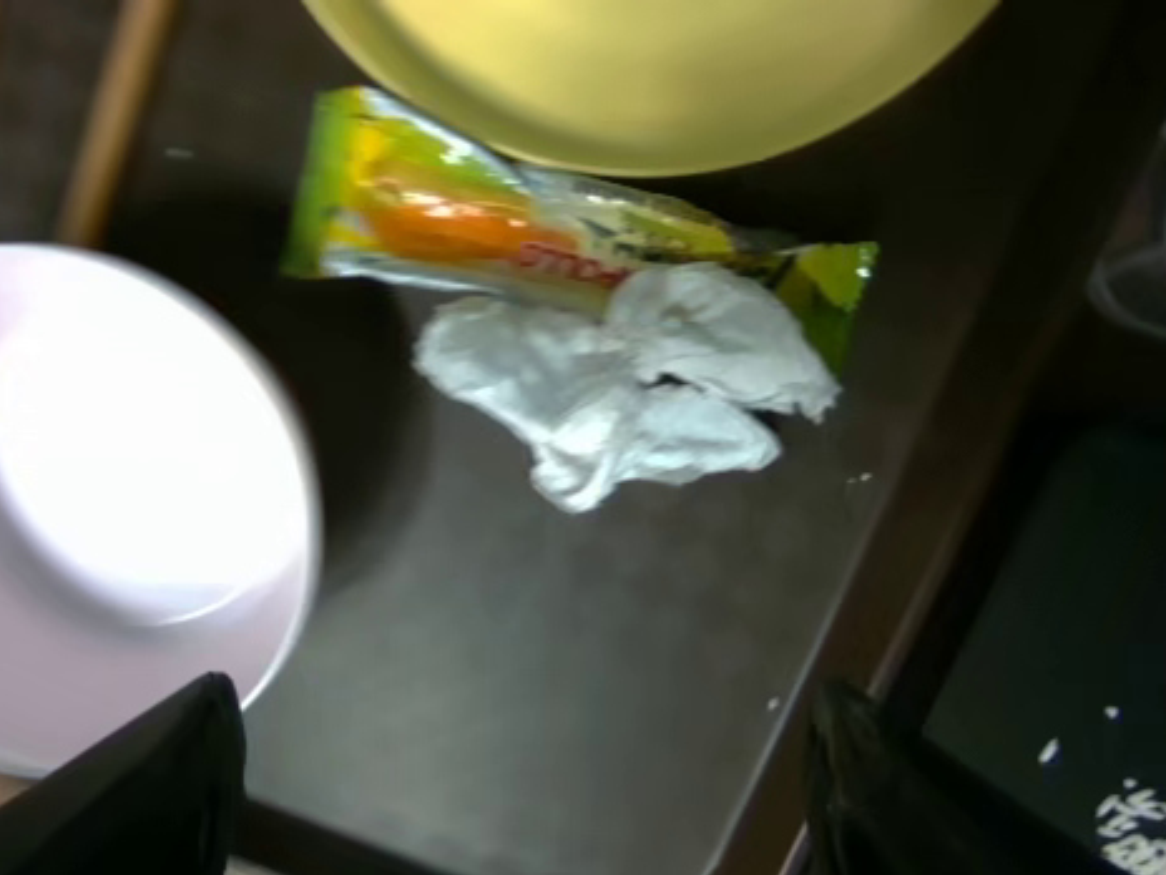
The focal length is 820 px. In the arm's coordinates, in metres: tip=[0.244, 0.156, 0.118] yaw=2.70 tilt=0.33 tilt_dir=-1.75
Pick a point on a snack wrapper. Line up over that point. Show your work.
Snack wrapper: at (433, 214)
Going straight down, the gripper lands at: (555, 529)
Gap right in the picture ≈ -0.029 m
Gap up in the picture ≈ 0.077 m
Picture right, in the arm's axes = (cos(yaw), sin(yaw)) = (cos(2.70), sin(2.70)) = (-0.904, 0.427)
Picture up, in the arm's axes = (-sin(yaw), cos(yaw)) = (-0.427, -0.904)
Move = gap right × picture right + gap up × picture up = -0.029 × (-0.904, 0.427) + 0.077 × (-0.427, -0.904) = (-0.007, -0.082) m
Target = tip + move = (0.244, 0.156) + (-0.007, -0.082) = (0.237, 0.074) m
Length of the move = √((-0.007)² + (-0.082)²) = 0.082 m
Lined up before moving (within 0.02 m)? 0.082 ≥ 0.02, so no
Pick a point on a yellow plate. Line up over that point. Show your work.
Yellow plate: at (601, 86)
Going straight down, the gripper lands at: (555, 529)
Gap right in the picture ≈ 0.010 m
Gap up in the picture ≈ 0.108 m
Picture right, in the arm's axes = (cos(yaw), sin(yaw)) = (cos(2.70), sin(2.70)) = (-0.904, 0.427)
Picture up, in the arm's axes = (-sin(yaw), cos(yaw)) = (-0.427, -0.904)
Move = gap right × picture right + gap up × picture up = 0.010 × (-0.904, 0.427) + 0.108 × (-0.427, -0.904) = (-0.055, -0.093) m
Target = tip + move = (0.244, 0.156) + (-0.055, -0.093) = (0.189, 0.063) m
Length of the move = √((-0.055)² + (-0.093)²) = 0.108 m
Lined up before moving (within 0.02 m)? 0.108 ≥ 0.02, so no
